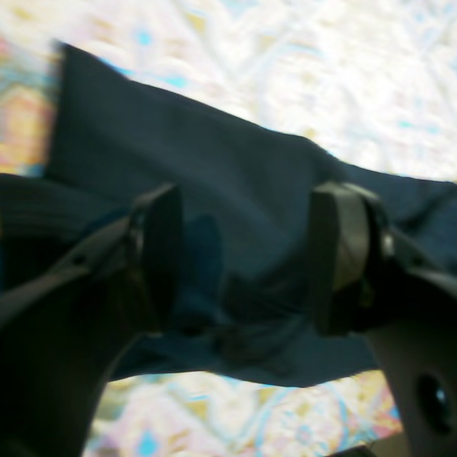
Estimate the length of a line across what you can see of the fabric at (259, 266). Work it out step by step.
Physical size ≈ 17.8 cm
Edge pixels: (229, 375), (295, 136)
Apparent size = sqrt((295 - 229)^2 + (375 - 136)^2) = 248 px
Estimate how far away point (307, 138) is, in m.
0.264
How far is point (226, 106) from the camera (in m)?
0.240
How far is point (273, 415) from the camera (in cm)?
26.3
